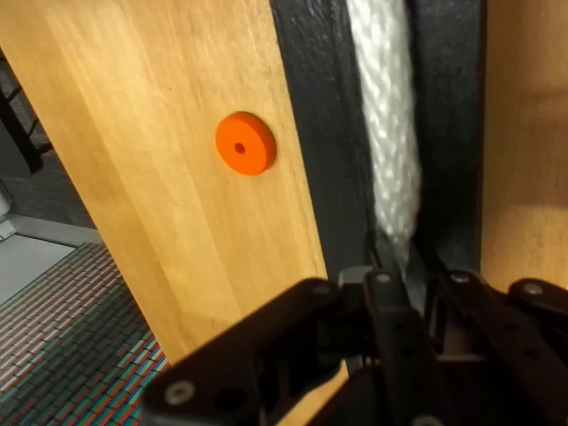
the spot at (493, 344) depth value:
9 centimetres
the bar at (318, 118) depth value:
16 centimetres
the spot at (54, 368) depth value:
130 centimetres
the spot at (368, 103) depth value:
14 centimetres
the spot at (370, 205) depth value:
17 centimetres
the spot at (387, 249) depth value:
15 centimetres
